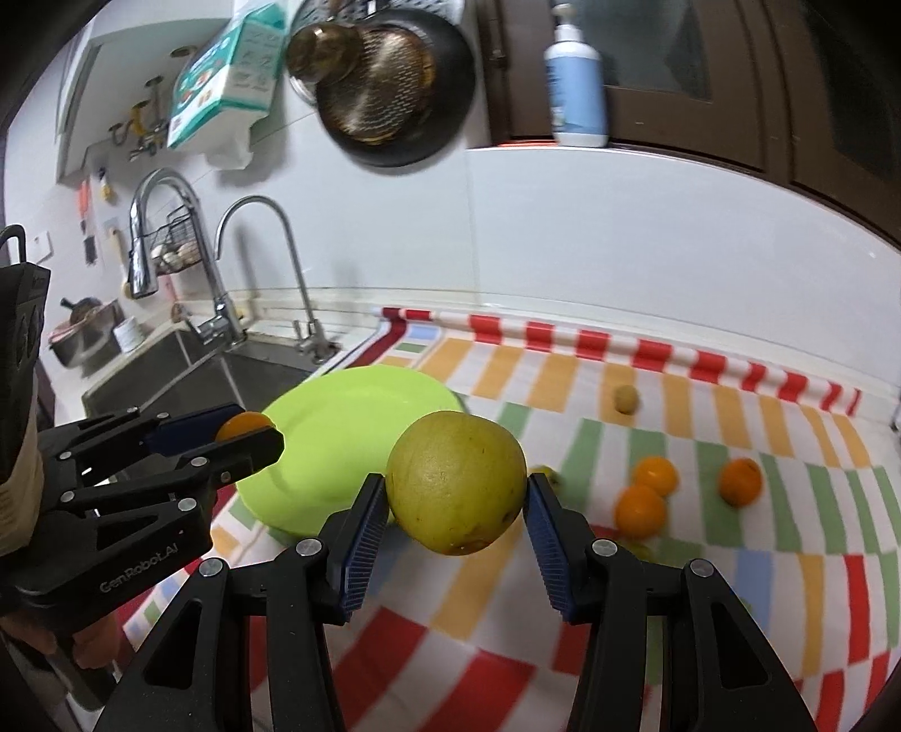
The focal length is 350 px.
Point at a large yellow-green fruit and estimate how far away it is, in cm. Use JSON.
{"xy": [455, 476], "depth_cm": 9.9}
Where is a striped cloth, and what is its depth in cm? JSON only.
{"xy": [451, 641], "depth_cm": 16.7}
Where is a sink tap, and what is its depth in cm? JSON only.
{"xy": [314, 344], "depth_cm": 47.3}
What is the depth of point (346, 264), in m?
0.504
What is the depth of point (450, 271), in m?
0.440
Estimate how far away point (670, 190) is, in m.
0.267
